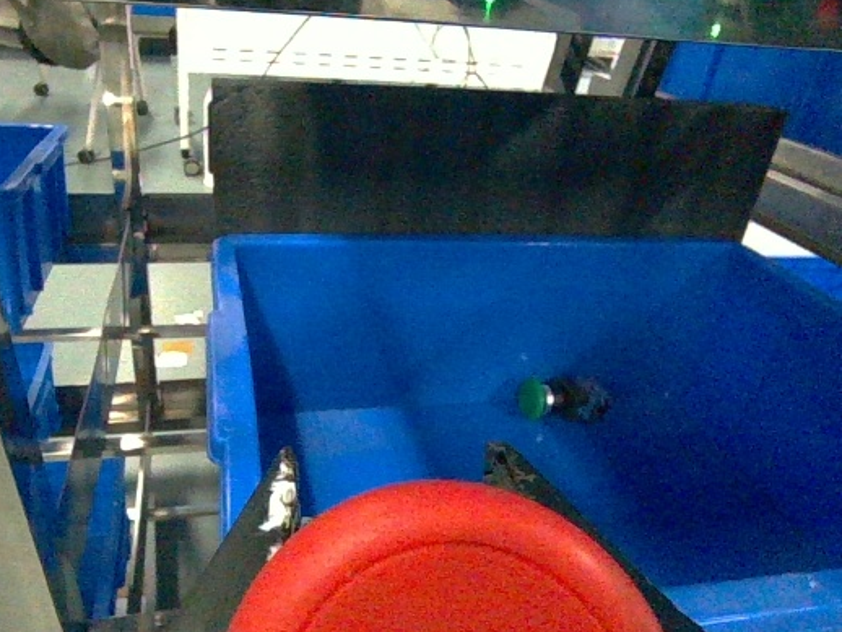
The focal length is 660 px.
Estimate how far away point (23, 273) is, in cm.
72.2
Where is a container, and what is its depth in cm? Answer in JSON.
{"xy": [228, 372], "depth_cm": 35.7}
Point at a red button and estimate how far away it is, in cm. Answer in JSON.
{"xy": [444, 608], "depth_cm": 5.9}
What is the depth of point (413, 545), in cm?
6.2
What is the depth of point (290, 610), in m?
0.055
